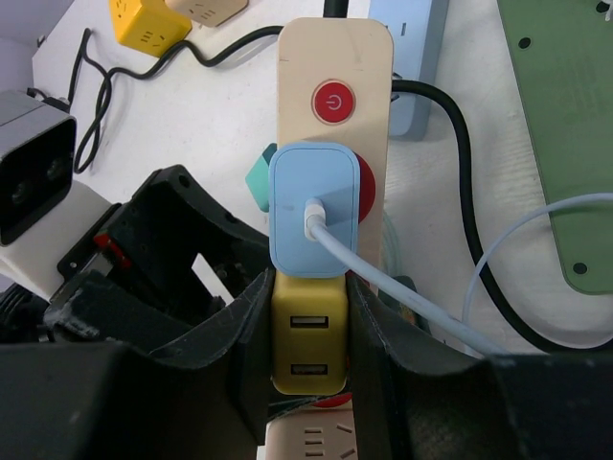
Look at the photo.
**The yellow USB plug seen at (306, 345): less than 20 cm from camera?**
yes

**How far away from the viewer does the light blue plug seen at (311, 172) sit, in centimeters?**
11.6

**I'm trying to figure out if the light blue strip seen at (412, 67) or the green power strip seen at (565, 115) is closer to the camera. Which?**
green power strip

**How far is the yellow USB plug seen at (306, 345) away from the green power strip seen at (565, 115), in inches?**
6.5

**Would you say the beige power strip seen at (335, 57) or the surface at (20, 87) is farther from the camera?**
surface at (20, 87)

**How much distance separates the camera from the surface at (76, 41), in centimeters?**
62.2

